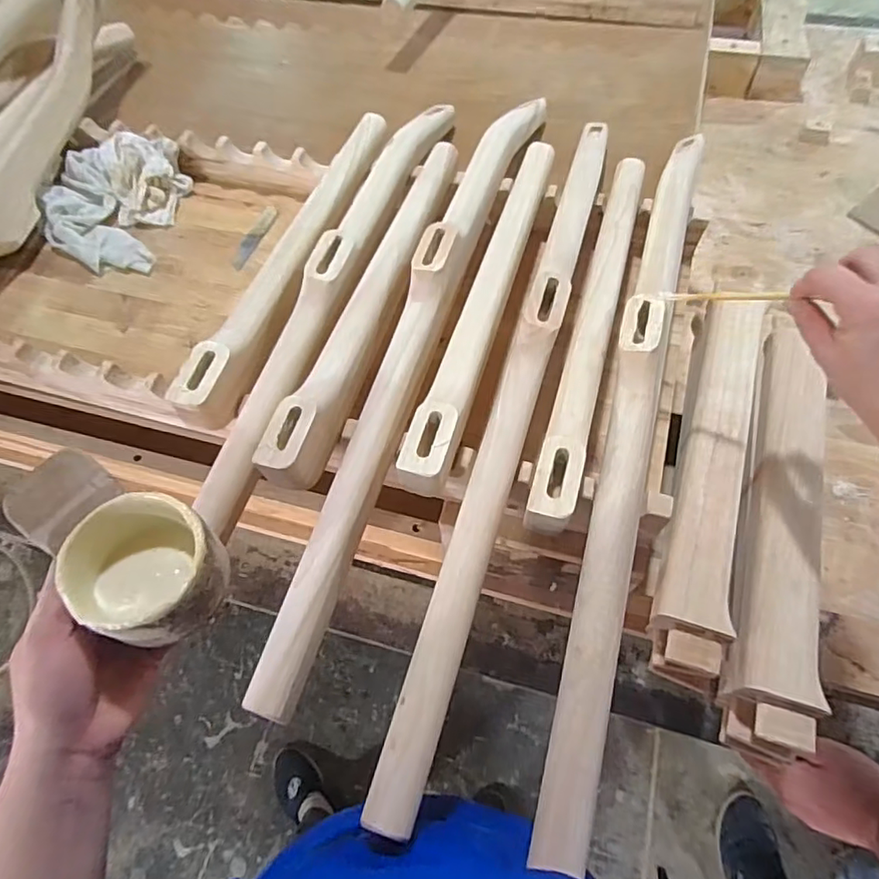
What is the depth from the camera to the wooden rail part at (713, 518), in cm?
54.6
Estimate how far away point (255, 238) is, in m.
0.687
